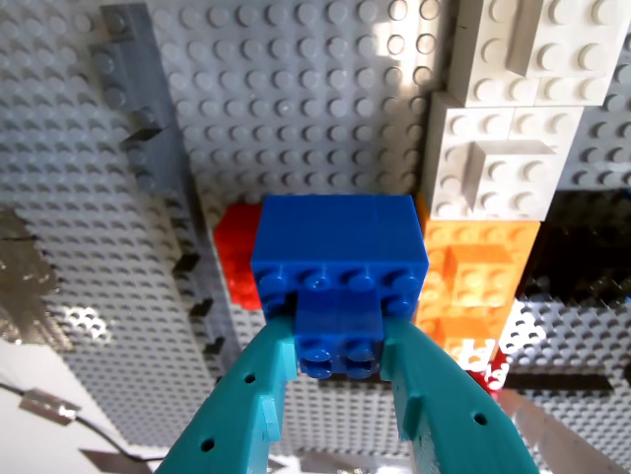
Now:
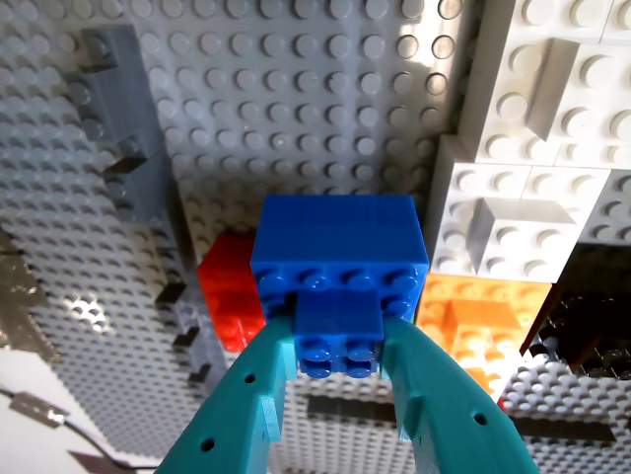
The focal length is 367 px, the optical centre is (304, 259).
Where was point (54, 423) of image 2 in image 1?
[66, 419]
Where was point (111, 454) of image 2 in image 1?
[125, 449]
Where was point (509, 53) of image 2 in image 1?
[488, 3]
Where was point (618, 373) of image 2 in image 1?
[607, 303]
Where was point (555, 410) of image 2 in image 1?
[553, 363]
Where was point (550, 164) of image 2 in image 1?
[531, 104]
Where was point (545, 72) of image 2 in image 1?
[522, 17]
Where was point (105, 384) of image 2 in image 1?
[117, 372]
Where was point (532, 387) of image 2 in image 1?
[530, 338]
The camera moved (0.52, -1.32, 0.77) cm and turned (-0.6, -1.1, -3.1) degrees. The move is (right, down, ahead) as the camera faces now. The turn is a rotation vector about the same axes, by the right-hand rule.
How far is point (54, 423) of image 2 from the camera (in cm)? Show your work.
Same point in image 1: (66, 419)
Lens distortion: small
Corrected for the turn = (66, 419) rotated by (0.6, 1.1, 3.1) degrees = (69, 400)
Shift in y = 400 - 423 = -23 px
Pixels from centre = 400 - 259 = 141 px
Depth = (focal length * move down - pixels from centre * move ahead) / shift = (367 * (-1.32) - 141 * 0.77) / (-23) = (-484.44 - 108.57) / (-23) = -593.01 / (-23) = 25.8 cm
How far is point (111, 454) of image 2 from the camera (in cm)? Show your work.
Same point in image 1: (125, 449)
Lens distortion: small
Corrected for the turn = (125, 449) rotated by (0.6, 1.1, 3.1) degrees = (125, 433)
Shift in y = 433 - 454 = -21 px
Pixels from centre = 433 - 259 = 174 px
Depth = (focal length * move down - pixels from centre * move ahead) / shift = (367 * (-1.32) - 174 * 0.77) / (-21) = (-484.44 - 133.98) / (-21) = -618.42 / (-21) = 29.4 cm
